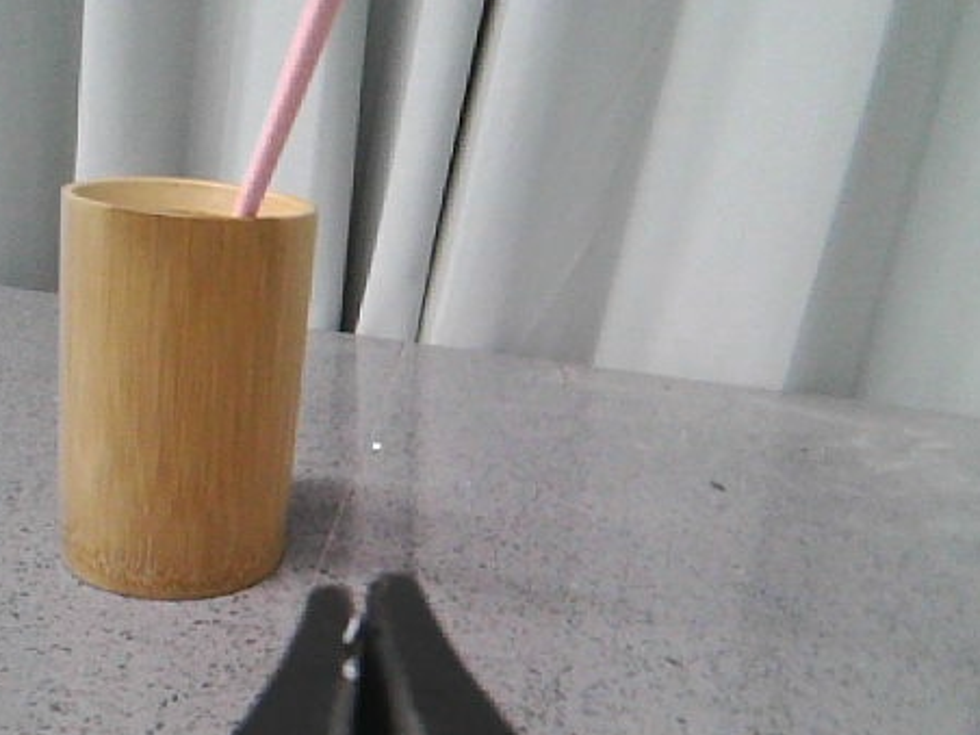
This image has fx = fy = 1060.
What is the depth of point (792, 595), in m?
0.404
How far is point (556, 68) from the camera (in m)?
0.653
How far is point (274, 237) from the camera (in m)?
0.327
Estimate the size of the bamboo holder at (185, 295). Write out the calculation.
True size ≈ 14.7 cm
Opposite edges: (188, 181), (188, 597)
Apparent size = 597 - 181 = 416 px
